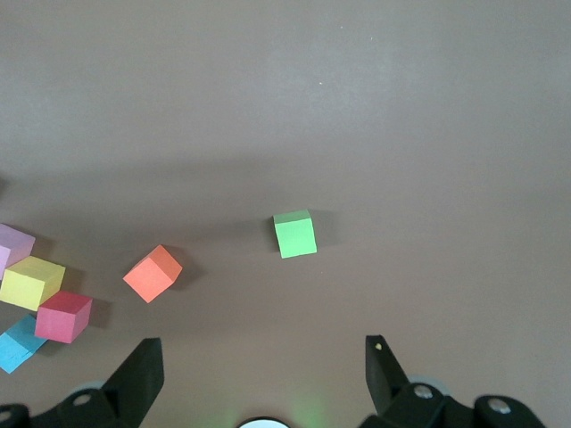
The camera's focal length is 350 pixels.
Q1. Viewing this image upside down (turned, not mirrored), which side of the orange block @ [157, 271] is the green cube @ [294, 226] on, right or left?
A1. left

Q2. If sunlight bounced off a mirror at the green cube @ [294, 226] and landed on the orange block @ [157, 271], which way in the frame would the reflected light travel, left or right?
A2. left

